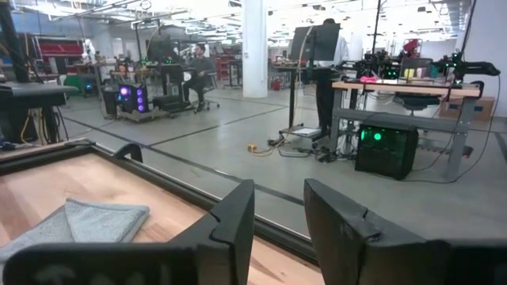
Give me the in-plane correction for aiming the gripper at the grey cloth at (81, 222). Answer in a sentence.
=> Along its own axes, the gripper should go toward the grey cloth at (81, 222) by 27.0 centimeters left and 18.9 centimeters down.
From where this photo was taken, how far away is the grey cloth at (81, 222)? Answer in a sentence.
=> Measured from the camera, the grey cloth at (81, 222) is 38.3 centimeters away.
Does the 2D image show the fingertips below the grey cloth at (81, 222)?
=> No.
